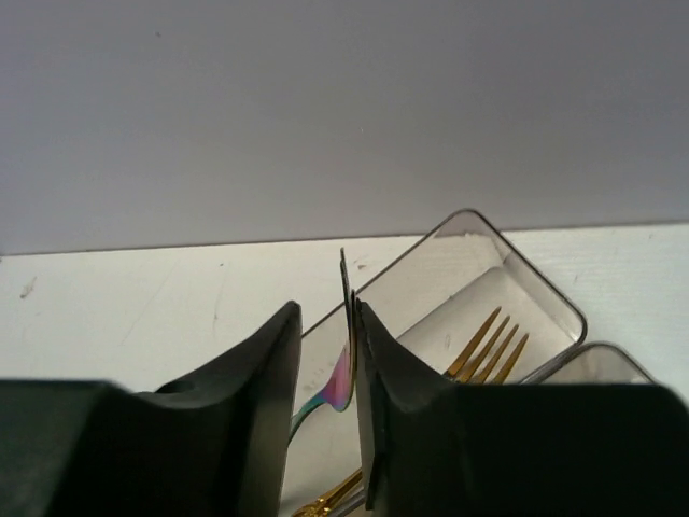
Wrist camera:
Prompt: Estimate the real-world distance between point 252,411 and point 548,171.
Response: About 17.5 cm

Prompt: Point 252,411: more than 4 cm from the lens or not? Write 1 for yes and 0 for no.
Response: 1

Prompt: dist point 606,275 to point 97,151?
Response: About 30.9 cm

Prompt: How do point 97,151 and point 41,67 compare, which is closer to the camera?
Response: Point 41,67

Prompt: What distance separates point 510,357 from the camera?
Response: About 21.0 cm

Prompt: Looking at this photo, what's the depth of point 548,171?
Response: About 19.3 cm

Prompt: Camera-to-point 606,275 range?
Response: About 20.5 cm

